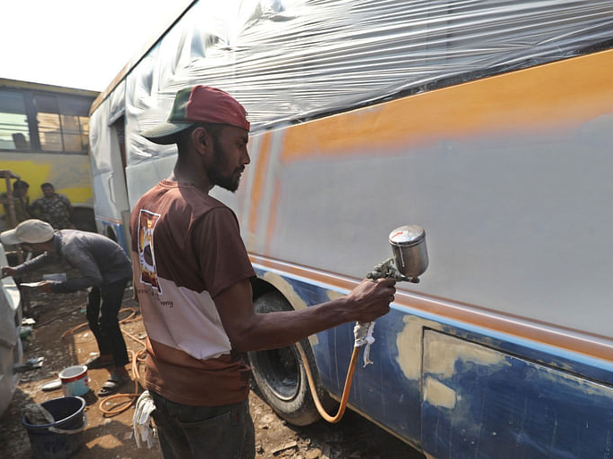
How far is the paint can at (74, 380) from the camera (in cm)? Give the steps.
Opposite edges: (74, 365), (74, 396)
True size: about 26.4 cm
Size in pixels = 396 - 365 = 31 px
Focal length: about 350 px
Depth = focal length * true size / size in pixels = 350 * 26.4 / 31 = 298.1 cm
